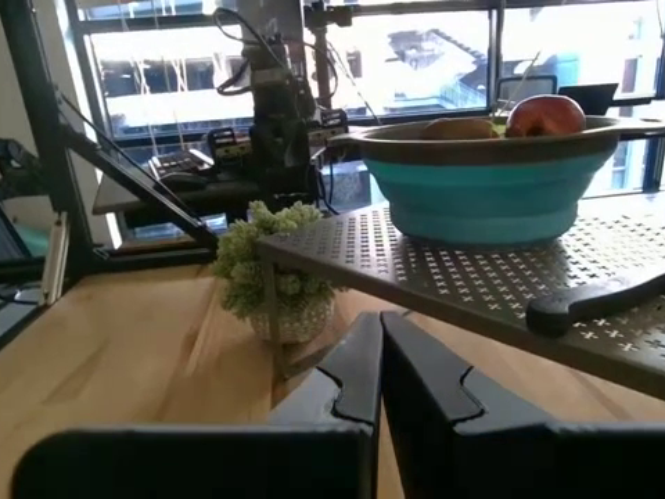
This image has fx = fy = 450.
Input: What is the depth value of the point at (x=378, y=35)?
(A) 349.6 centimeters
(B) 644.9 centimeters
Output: A
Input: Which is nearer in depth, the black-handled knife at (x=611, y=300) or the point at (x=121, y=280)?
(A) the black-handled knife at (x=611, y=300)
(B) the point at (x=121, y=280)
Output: A
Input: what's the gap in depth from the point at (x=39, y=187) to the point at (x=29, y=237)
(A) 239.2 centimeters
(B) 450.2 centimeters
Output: A
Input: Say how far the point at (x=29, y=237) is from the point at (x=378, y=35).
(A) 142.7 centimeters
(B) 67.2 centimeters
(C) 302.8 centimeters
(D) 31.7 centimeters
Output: C
